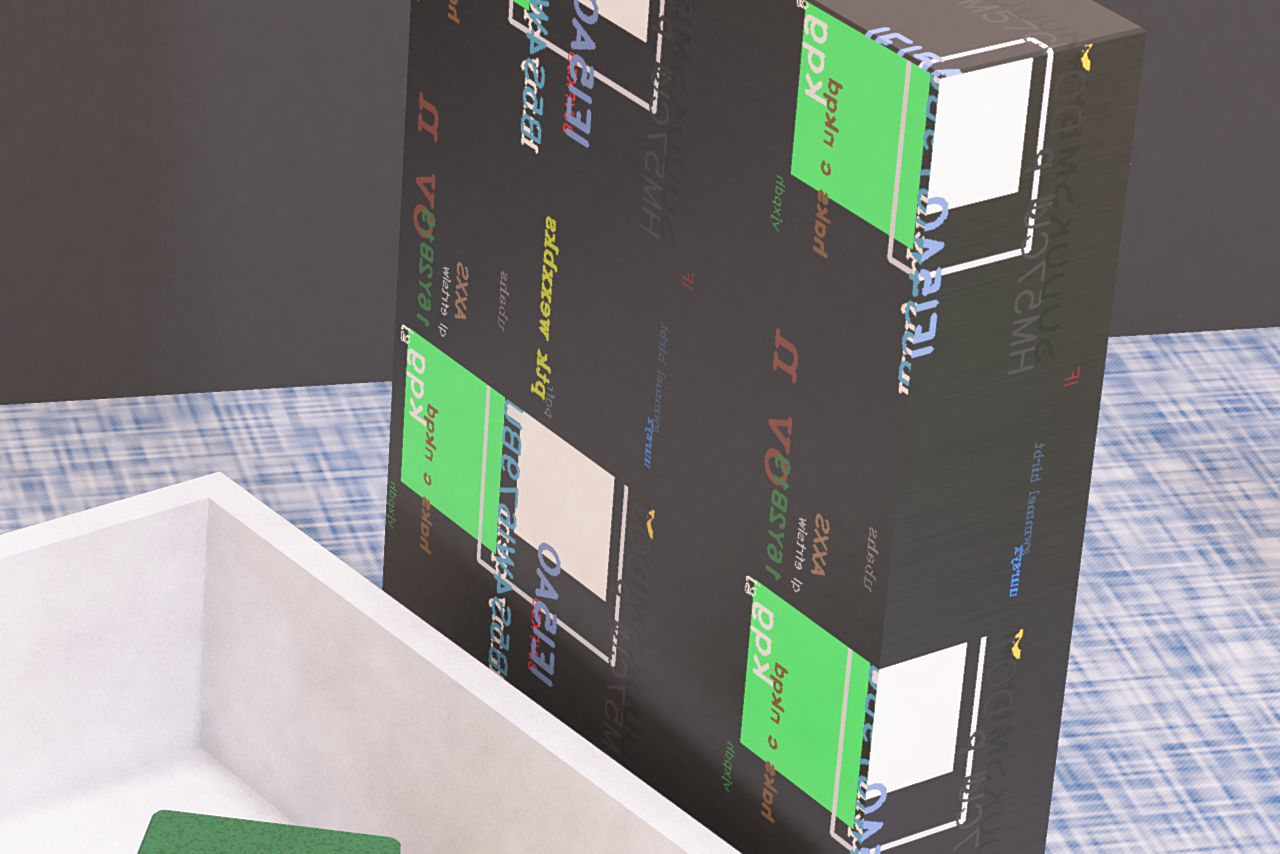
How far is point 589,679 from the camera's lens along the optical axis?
3.701ft

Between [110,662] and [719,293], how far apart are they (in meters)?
0.231

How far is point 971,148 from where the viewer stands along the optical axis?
982 mm

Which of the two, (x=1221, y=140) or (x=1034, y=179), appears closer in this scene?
(x=1034, y=179)

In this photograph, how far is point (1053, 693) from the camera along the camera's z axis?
1068 millimetres

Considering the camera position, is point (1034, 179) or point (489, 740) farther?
point (489, 740)

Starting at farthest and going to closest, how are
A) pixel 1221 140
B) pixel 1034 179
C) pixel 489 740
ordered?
pixel 1221 140 > pixel 489 740 > pixel 1034 179

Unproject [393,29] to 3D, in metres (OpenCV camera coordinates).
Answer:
(-0.069, -0.112, 1.378)

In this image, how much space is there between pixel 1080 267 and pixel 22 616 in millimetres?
302

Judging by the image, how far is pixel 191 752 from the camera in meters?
1.234

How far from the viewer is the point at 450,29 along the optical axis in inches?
43.92

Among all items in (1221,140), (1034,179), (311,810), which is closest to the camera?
(1034,179)

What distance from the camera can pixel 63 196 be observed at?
137.5 centimetres

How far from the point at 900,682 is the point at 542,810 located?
0.116m

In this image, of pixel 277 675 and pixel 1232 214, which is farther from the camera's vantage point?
pixel 1232 214

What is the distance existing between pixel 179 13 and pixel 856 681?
1.315 feet

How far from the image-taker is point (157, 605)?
1207 millimetres

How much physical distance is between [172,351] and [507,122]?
0.323m

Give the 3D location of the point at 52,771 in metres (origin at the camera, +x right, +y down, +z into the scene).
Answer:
(-0.145, 0.085, 1.208)

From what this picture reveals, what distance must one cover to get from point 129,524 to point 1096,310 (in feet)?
0.918

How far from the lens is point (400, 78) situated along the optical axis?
138.5 cm

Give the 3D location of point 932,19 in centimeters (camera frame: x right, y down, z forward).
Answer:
(6.0, -8.3, 99.4)

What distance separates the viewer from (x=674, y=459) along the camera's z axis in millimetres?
1078
